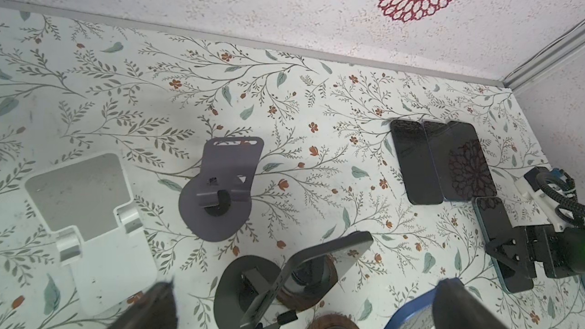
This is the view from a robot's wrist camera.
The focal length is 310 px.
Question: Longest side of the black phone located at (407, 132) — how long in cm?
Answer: 14.2 cm

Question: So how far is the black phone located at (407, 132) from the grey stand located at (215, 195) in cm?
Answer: 35.1 cm

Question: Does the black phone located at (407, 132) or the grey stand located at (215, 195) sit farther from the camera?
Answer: the black phone

